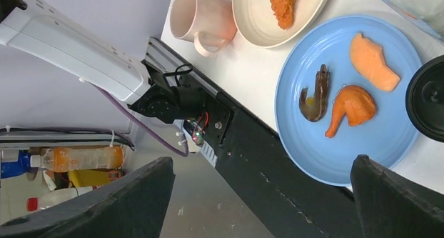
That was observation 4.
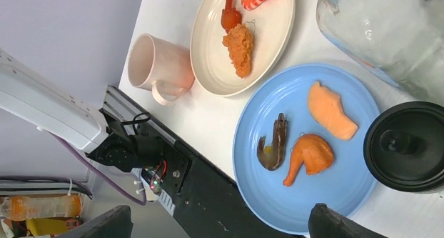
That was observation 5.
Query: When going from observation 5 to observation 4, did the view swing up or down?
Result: down
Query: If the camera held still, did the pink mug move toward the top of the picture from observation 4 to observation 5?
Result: no
